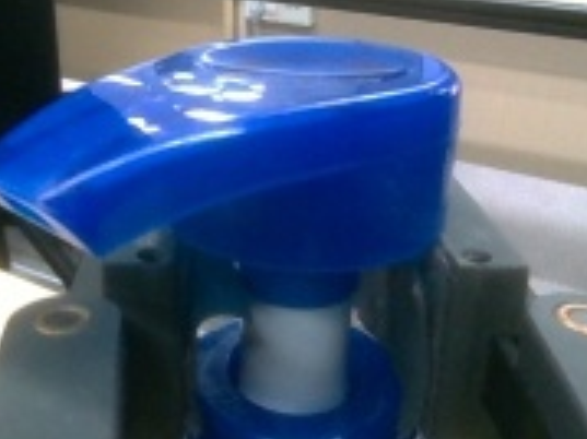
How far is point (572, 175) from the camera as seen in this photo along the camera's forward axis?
60.14 inches

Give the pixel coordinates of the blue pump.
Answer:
(244, 145)

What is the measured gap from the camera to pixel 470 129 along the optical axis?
5.149 feet

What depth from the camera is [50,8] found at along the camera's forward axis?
1.26m

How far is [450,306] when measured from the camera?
78 mm

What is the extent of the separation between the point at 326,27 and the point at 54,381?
1.59 m

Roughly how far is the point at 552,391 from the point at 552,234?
2060mm

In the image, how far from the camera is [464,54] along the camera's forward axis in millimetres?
1494

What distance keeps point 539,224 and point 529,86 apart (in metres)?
0.68

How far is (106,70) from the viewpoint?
1931 mm

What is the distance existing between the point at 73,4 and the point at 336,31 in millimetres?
771

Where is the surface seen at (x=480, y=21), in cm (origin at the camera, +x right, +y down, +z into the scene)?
(25.5, -27.3, 99.1)

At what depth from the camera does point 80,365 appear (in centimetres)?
6.5

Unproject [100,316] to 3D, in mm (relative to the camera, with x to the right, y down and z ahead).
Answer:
(-20, 10, 73)

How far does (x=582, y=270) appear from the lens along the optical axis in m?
1.87

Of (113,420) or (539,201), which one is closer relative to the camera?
(113,420)
